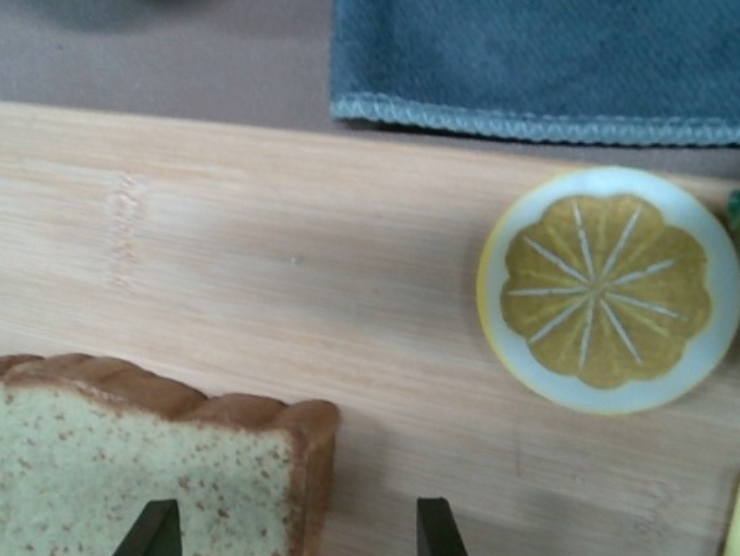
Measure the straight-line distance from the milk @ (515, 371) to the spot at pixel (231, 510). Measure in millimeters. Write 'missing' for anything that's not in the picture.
missing
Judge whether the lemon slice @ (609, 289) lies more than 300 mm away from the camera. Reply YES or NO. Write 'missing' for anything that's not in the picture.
NO
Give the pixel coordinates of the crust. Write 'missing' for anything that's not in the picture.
(312, 521)
